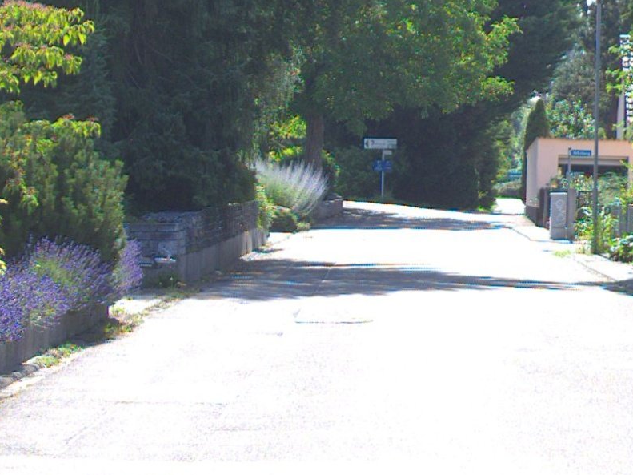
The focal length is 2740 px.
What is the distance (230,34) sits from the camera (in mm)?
40769

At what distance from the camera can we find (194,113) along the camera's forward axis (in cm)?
3913

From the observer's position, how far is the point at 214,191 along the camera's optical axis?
4067cm

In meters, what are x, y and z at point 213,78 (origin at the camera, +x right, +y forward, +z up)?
(-1.51, 40.14, 2.31)

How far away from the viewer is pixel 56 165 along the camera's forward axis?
2405cm

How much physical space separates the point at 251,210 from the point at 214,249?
333 inches

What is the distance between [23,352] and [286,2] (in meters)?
25.5

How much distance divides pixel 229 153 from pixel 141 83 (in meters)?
1.76

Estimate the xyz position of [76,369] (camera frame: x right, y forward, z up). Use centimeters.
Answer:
(-177, 2038, -97)

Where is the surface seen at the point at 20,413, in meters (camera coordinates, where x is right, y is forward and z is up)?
(-1.79, 16.72, -1.06)

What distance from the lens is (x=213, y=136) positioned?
131 ft

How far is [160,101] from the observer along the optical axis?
39.5m

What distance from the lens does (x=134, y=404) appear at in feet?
57.2

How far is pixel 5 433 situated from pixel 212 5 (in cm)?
2434

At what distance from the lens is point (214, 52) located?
40014mm

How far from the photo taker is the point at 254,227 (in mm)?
45565

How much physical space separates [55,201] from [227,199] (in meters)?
15.7
